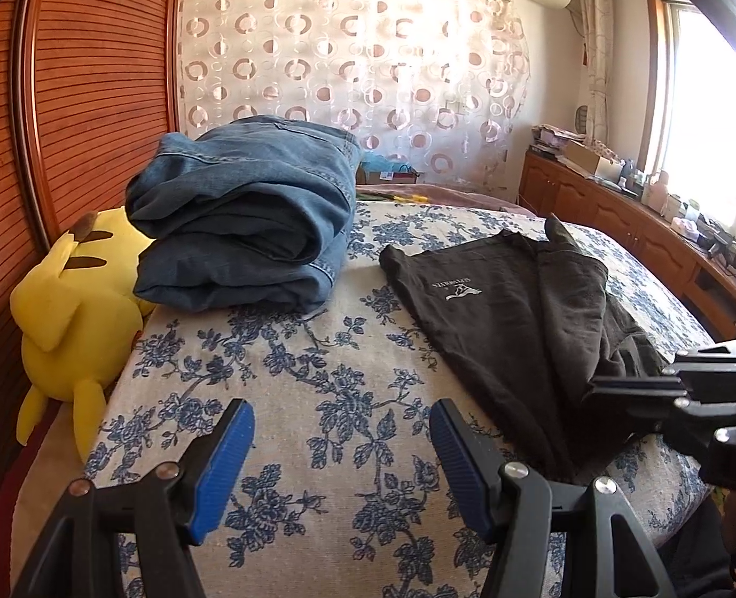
[request] Depth comparison between point [285, 357] and point [227, 395]: which is farther?
[reply] point [285, 357]
[request] What distance is point [178, 416] from the camera at (millimeters)? Digits only.
[reply] 158
[request] Could you estimate how far point [228, 572] is from the camera (millimeters)? Digits only.
[reply] 95
[request] camera to point [241, 522] distance pls
Measure in millimeters. Digits only.
[reply] 116
[request] How far does the camera sit from point [103, 278] (millimeters)? Digits only.
[reply] 407
[request] For this image, determine the depth of point [194, 324]. Measure in millimeters. Digits only.
[reply] 222
[request] What is the true 3D distance from point [285, 357] to point [194, 324] (millimeters)? Digits only.
[reply] 82
